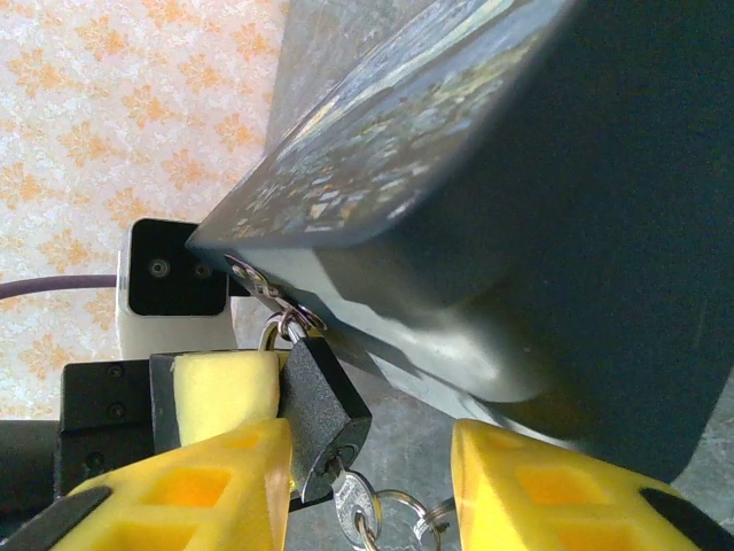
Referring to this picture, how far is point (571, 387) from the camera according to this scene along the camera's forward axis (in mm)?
70

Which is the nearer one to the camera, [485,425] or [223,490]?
[223,490]

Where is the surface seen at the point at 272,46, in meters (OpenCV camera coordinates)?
(-0.155, -0.352, 0.697)

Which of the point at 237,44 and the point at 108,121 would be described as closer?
the point at 108,121

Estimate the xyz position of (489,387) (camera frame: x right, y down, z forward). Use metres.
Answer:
(0.020, 0.020, 0.077)

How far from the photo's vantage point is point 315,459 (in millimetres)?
109

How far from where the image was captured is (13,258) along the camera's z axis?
1.839 ft

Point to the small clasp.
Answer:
(270, 301)

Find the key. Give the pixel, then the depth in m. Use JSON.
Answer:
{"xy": [349, 497], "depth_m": 0.108}

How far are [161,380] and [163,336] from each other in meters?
0.05

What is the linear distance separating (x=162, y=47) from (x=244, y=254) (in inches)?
25.93

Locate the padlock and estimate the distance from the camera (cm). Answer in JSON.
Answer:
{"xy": [323, 404], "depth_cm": 11.0}

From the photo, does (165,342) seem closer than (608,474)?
No

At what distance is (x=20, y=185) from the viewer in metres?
0.56

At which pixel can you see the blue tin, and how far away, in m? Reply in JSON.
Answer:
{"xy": [516, 230], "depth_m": 0.057}

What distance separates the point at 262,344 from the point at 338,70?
351 millimetres

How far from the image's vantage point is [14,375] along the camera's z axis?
56.9 centimetres

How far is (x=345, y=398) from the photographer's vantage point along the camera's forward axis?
0.11 meters

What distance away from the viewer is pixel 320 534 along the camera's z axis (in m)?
0.32

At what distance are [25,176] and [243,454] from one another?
25.87 inches

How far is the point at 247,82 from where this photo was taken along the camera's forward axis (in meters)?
0.68
